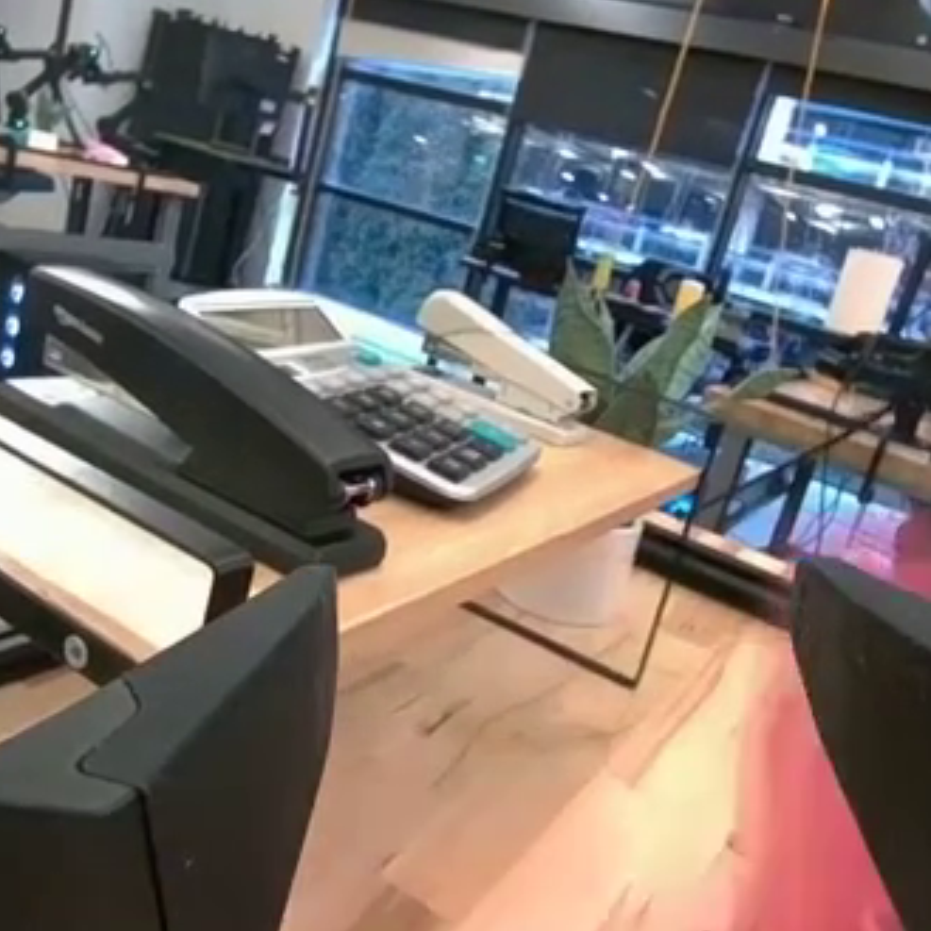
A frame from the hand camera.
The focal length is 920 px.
- jaw tip to the stapler at pixel x=205, y=408 distance: 204mm.
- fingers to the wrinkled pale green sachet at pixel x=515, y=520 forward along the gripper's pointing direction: Not in view.
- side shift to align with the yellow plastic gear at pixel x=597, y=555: No yellow plastic gear in view.
